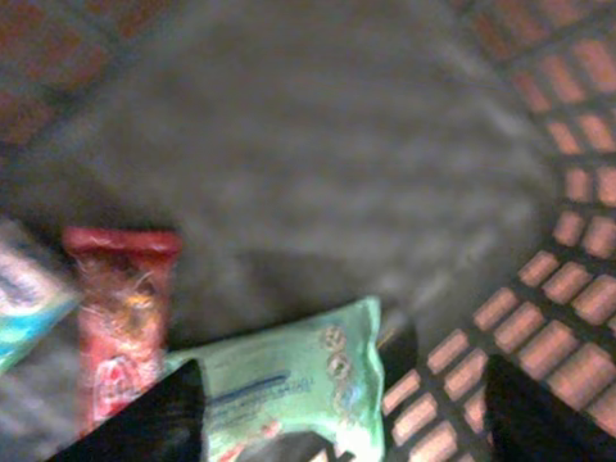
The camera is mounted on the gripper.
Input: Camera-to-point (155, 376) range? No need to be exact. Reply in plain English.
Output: Looks like 9 inches.
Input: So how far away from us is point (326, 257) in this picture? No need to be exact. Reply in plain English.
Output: Looks like 10 inches.
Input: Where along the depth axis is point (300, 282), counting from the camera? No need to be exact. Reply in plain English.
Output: Close to 10 inches.
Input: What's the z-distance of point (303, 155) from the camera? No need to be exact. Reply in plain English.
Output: That's 9 inches.
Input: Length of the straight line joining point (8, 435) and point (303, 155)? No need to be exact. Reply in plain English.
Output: Close to 9 inches.
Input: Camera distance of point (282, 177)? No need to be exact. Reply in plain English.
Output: That's 9 inches.
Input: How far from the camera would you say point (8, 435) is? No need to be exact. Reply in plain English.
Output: 10 inches from the camera.
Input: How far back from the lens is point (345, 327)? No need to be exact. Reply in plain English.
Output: That's 10 inches.
